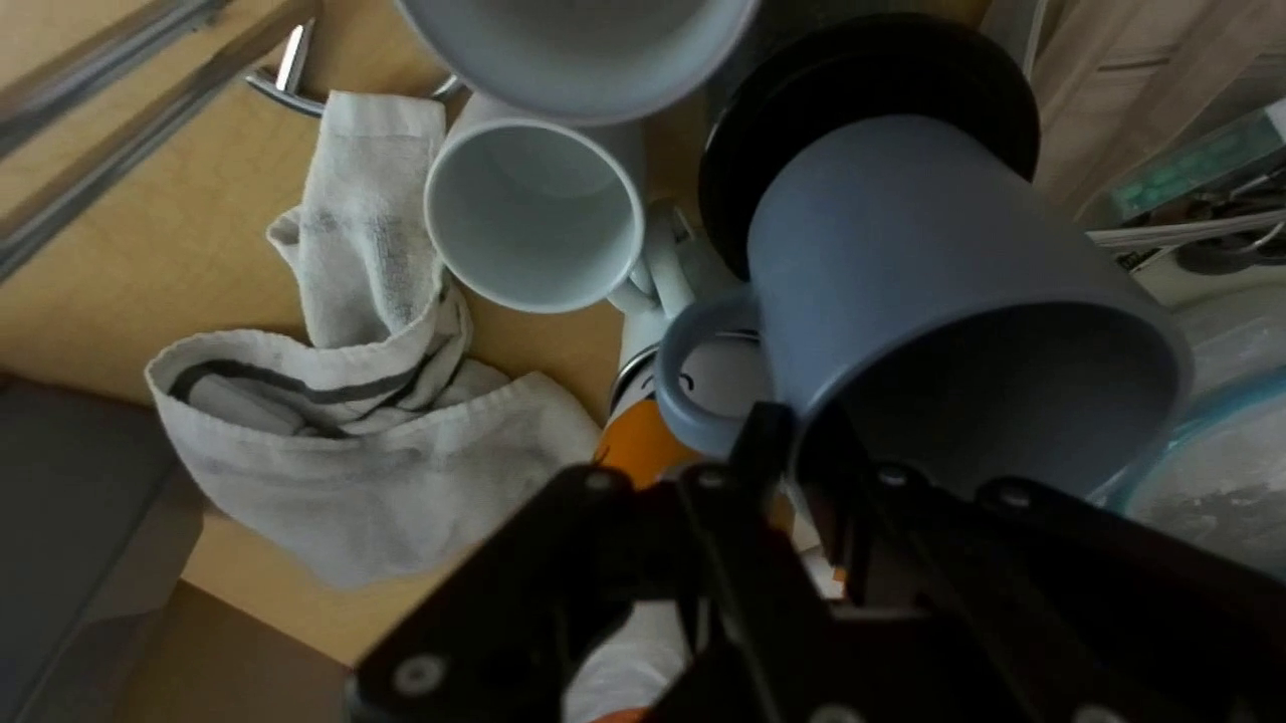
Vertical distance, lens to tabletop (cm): 29.7
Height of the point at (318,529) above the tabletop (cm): 6.9
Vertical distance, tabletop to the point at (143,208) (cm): 0.0
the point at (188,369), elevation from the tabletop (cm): 1.7
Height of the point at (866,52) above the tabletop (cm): 8.5
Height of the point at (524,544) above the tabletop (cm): 23.8
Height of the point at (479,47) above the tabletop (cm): 11.0
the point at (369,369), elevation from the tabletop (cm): 4.2
